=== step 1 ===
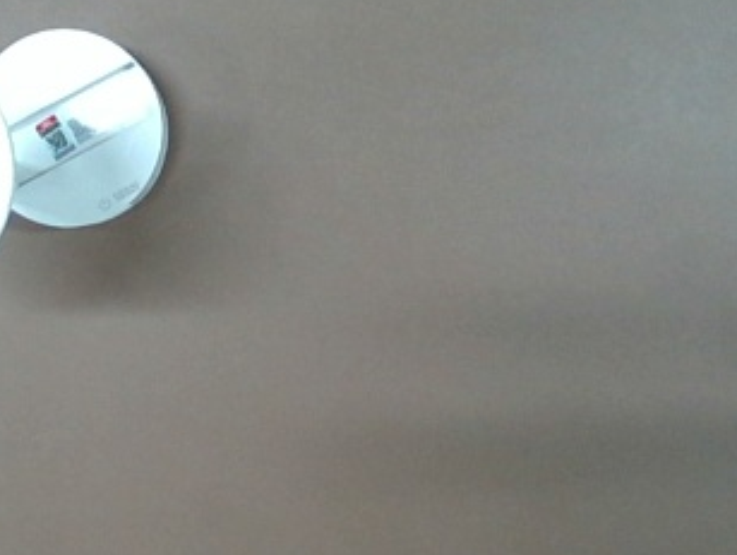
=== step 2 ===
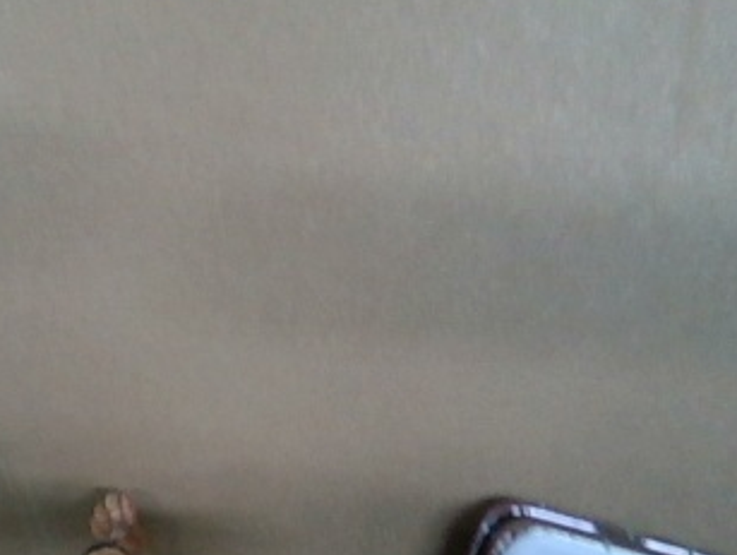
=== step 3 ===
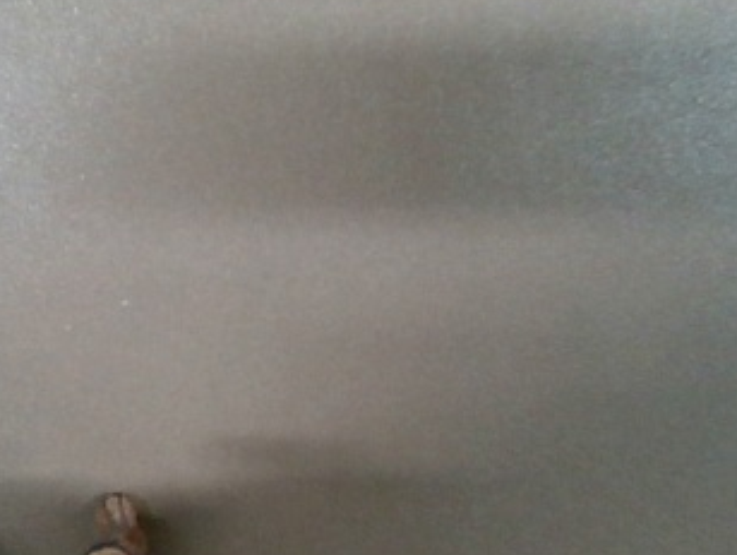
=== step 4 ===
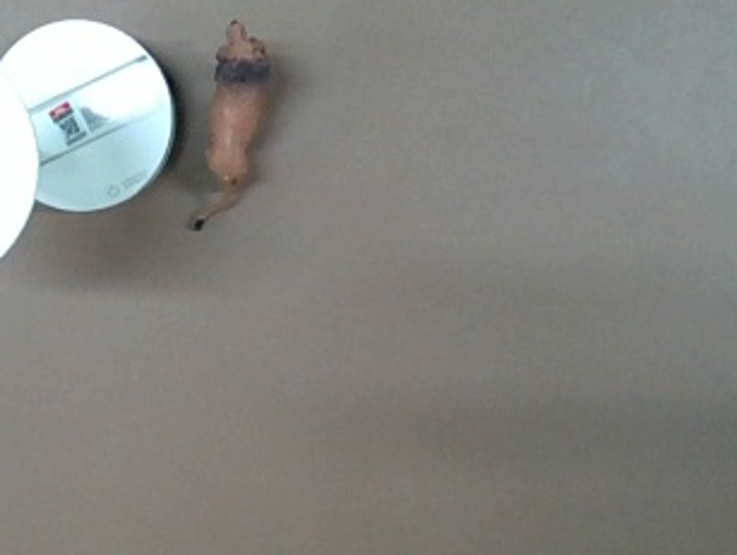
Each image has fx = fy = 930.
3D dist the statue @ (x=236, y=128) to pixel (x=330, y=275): 13 centimeters.
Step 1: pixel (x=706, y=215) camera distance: 63 centimeters.
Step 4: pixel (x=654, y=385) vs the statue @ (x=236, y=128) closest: The statue @ (x=236, y=128).
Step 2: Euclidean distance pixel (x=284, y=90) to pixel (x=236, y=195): 2 centimeters.
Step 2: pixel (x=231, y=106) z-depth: 17 centimeters.
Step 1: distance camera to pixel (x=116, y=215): 55 centimeters.
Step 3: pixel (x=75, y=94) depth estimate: 17 centimeters.
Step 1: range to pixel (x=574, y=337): 62 centimeters.
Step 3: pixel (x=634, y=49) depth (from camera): 18 centimeters.
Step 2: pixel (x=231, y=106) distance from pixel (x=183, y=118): 1 centimeter.
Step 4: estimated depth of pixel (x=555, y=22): 63 centimeters.
